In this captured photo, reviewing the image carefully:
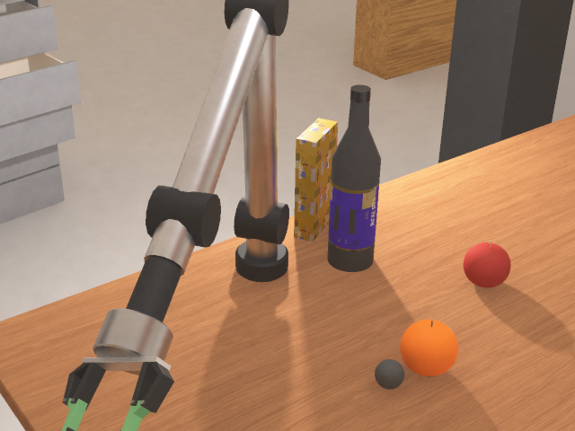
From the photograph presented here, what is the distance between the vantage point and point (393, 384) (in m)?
1.161

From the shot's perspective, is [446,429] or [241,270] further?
[241,270]

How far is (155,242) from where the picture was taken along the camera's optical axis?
1.015m

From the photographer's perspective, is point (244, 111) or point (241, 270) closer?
point (244, 111)

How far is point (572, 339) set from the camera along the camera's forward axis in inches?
50.38

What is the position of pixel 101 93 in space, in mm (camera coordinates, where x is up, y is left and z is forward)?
(546, 831, 3955)

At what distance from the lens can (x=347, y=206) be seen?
4.480 feet

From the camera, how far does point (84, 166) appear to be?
3.334 m

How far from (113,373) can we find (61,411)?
3.69 inches

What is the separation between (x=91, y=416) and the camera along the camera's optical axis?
1.128 m

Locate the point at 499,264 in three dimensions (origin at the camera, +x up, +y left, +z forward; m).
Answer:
(-0.075, -0.324, 1.352)

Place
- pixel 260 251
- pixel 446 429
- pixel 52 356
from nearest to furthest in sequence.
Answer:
pixel 446 429
pixel 52 356
pixel 260 251

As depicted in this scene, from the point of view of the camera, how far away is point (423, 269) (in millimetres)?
1433

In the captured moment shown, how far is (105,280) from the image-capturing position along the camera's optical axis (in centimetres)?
268.0

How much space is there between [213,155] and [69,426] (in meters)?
0.354

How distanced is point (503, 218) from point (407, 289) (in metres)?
0.301

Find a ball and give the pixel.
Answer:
[389,373]

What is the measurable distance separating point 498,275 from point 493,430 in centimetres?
30.5

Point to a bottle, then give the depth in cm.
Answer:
[354, 190], 134.9 cm
